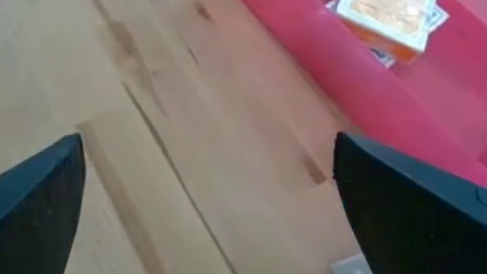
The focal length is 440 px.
What's the camera depth reading for the pink tray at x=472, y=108 (centimetres)?
32.6 cm.

does the gripper need to shift right to line up with the pink tray
Yep.

